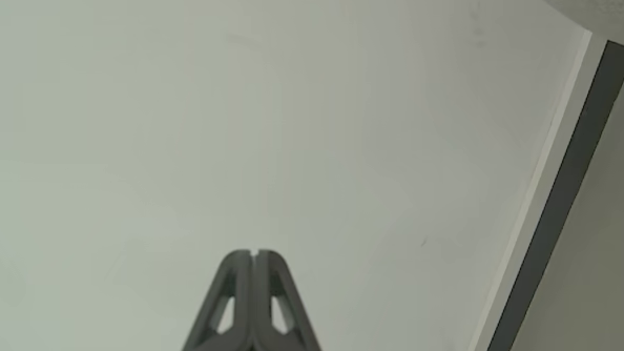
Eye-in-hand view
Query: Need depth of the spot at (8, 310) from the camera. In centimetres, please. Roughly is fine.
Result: 68 cm.
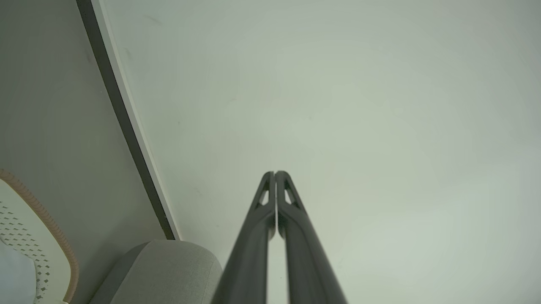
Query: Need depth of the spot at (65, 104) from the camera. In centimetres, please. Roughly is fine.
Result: 47 cm.
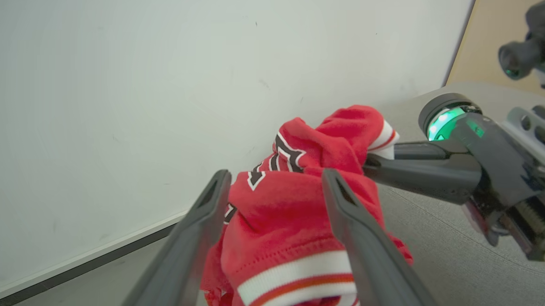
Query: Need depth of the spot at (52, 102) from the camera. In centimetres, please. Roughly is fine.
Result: 45 cm.
